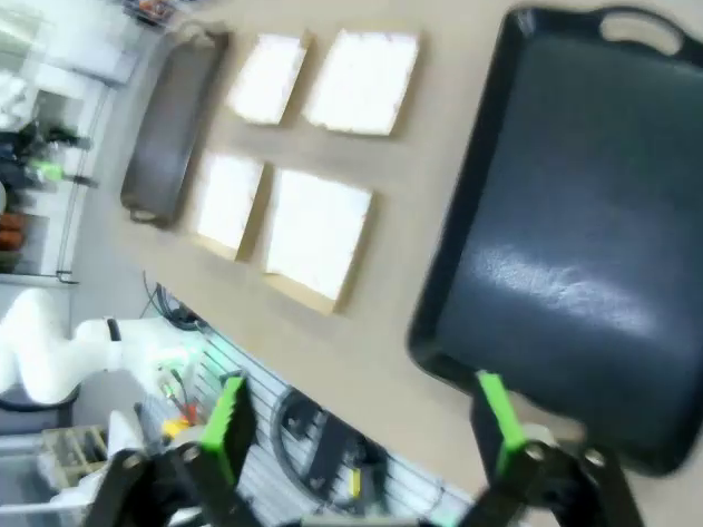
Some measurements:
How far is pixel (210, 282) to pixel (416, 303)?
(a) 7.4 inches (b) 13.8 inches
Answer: b
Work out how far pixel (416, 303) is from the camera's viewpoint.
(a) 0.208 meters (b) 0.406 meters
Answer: b
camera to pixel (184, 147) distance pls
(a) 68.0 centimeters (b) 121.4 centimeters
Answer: a
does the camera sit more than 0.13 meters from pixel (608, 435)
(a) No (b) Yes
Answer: b
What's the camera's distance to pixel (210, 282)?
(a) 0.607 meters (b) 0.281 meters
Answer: a
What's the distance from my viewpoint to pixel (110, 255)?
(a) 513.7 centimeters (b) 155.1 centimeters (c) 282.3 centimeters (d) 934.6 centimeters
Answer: c
